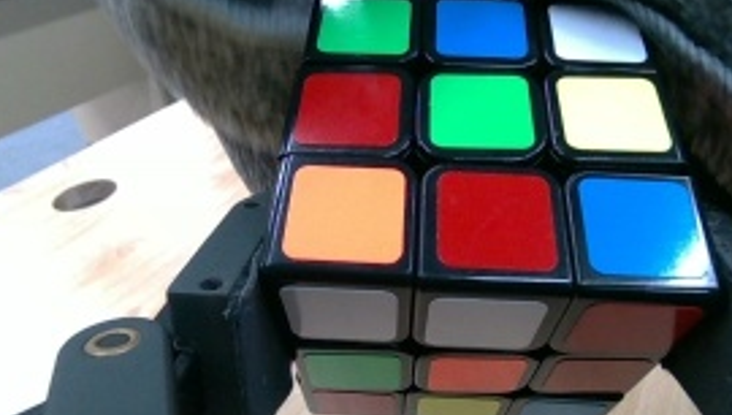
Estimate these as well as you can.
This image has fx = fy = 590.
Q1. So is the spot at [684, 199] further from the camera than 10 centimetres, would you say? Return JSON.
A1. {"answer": false}

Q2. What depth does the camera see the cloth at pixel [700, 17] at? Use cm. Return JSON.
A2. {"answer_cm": 10.4}

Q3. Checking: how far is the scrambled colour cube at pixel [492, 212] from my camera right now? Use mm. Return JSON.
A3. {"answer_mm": 78}

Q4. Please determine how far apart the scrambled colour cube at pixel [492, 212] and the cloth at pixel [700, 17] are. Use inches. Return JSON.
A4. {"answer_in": 2.4}

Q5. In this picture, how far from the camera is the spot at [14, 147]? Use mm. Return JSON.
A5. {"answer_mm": 1972}

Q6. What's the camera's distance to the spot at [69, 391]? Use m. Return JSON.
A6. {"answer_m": 0.064}

